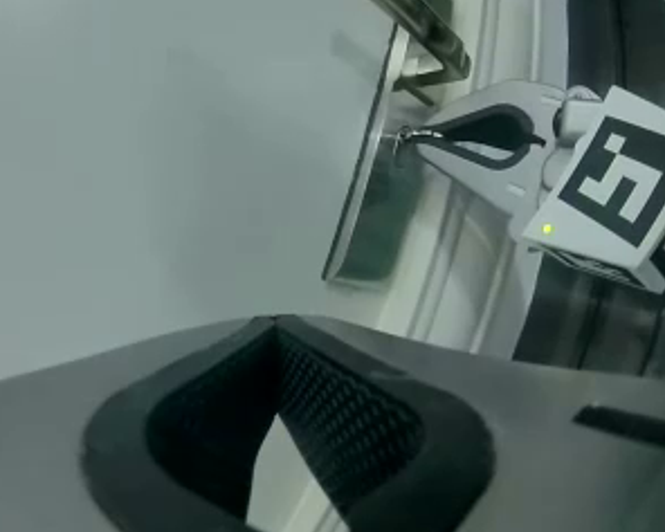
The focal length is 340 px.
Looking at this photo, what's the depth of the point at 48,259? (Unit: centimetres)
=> Approximately 16.3 centimetres
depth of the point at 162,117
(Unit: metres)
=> Approximately 0.175 metres
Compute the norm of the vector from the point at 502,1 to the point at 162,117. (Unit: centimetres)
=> Approximately 39.9 centimetres
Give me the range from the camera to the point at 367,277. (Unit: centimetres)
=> Approximately 30.7 centimetres
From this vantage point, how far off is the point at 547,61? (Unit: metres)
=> Approximately 0.410 metres
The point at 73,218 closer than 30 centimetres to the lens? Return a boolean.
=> True
